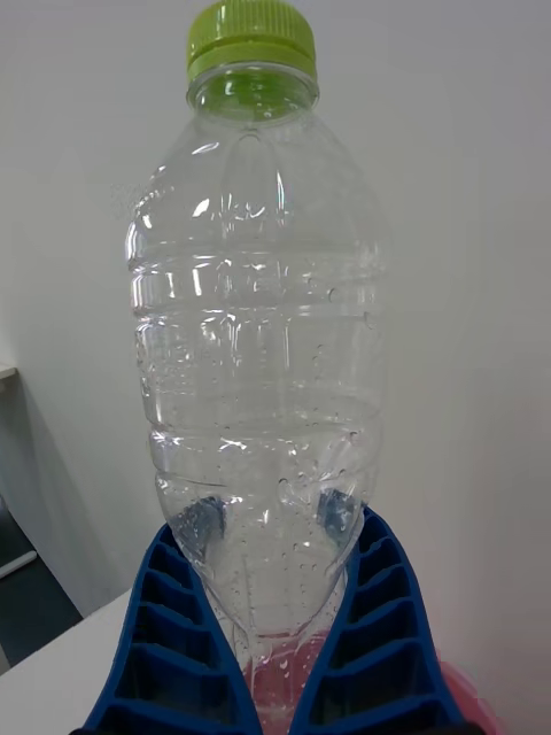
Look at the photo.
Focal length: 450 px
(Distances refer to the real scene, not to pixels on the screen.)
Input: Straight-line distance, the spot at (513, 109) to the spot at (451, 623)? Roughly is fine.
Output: 33 cm.
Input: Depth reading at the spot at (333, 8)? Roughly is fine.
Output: 26 cm.
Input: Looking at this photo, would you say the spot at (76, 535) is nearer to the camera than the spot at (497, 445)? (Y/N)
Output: N.
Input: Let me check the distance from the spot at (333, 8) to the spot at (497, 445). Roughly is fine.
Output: 27 cm.
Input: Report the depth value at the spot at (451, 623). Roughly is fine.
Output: 32 cm.
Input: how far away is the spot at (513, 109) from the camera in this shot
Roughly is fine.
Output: 20 cm.
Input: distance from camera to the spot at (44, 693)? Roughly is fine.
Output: 55 cm.
